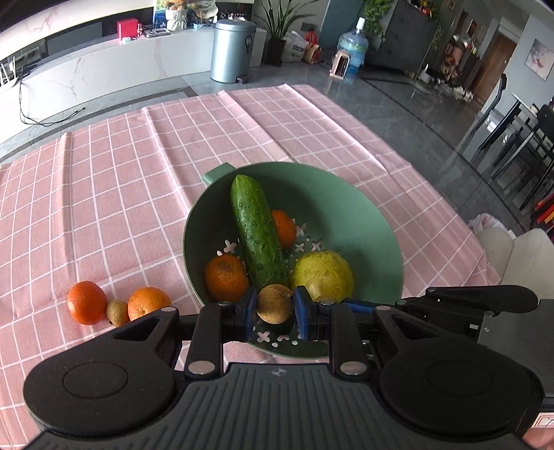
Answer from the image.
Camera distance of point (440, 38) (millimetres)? 2317 millimetres
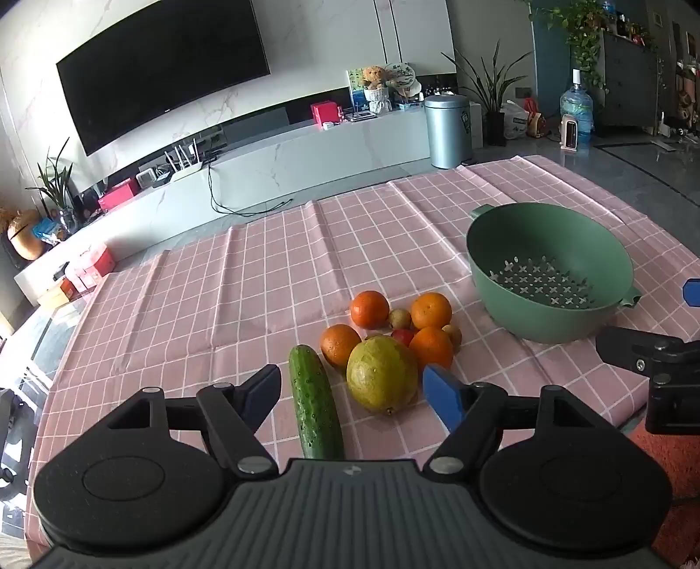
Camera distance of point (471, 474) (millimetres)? 60 millimetres
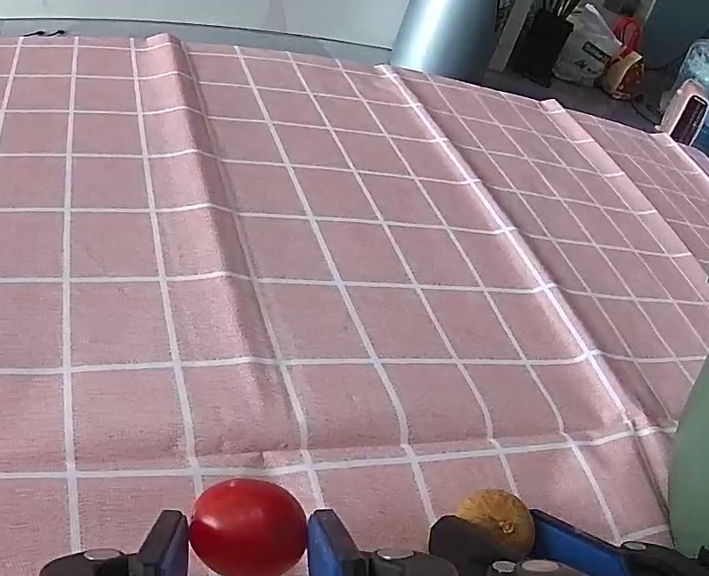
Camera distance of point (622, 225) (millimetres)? 441 millimetres
